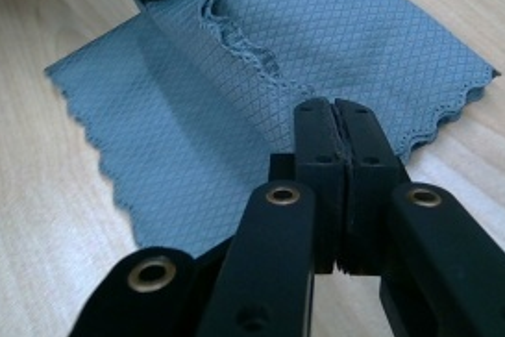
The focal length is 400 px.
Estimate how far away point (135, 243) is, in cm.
11.4
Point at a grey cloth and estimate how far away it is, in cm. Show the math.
Position in the image: (276, 30)
Opposite edges: (100, 168), (411, 3)
Span in the image = √((411 − 100)² + (168 − 3)²) = 352 px
Real span ≈ 12.5 cm
Depth = focal length × real span ÷ span in the image = 400 × 12.5 ÷ 352 = 14.2 cm
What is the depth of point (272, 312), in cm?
4.7
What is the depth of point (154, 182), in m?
0.124
